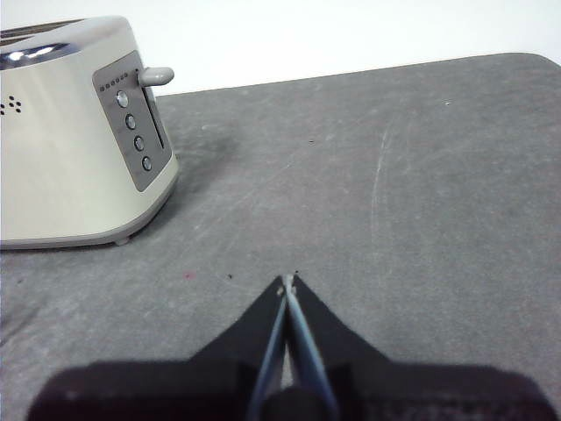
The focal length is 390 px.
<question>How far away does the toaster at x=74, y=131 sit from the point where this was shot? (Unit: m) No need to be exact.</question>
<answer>Maybe 0.31 m.</answer>
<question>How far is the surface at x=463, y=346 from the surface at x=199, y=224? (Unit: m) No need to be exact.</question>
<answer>They're about 0.25 m apart.</answer>
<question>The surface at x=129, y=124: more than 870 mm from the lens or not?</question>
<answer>no</answer>
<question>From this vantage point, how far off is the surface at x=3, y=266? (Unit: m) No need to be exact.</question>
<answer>Close to 0.38 m.</answer>
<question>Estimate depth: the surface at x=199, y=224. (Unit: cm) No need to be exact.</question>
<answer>39 cm or so.</answer>
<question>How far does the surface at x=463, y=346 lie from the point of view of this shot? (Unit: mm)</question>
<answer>I'd estimate 238 mm.</answer>
